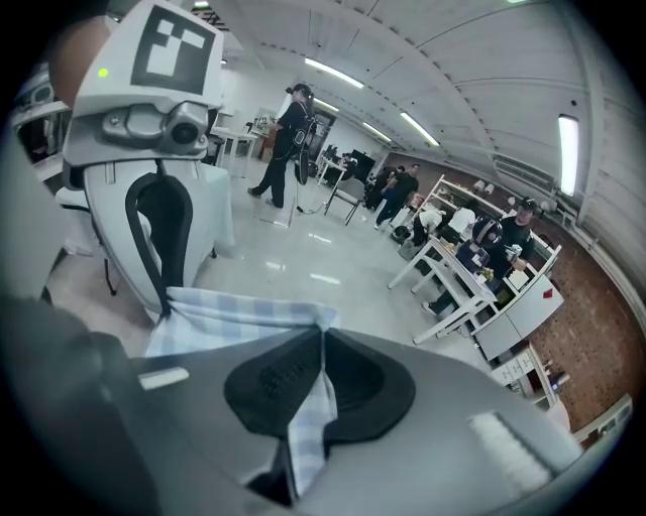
Question: I'm wondering how far pixel (418, 211) is from pixel (330, 167). In cm, please. Answer in a sentence.
Answer: I get 288 centimetres.

Question: is pixel (330, 167) more distant from the lens than pixel (265, 222)
Reply YES or NO.
Answer: YES

Question: Pixel (231, 235) closer than 230 centimetres to the lens? Reply YES or NO.
Answer: YES

Question: So how far away from us is pixel (206, 135) in this picture (cm)? Tell me briefly.
Answer: 94 centimetres from the camera.

Question: Find the distance between pixel (418, 211) and the camera. In cm, please. Tell me briefly.
Answer: About 361 centimetres from the camera.

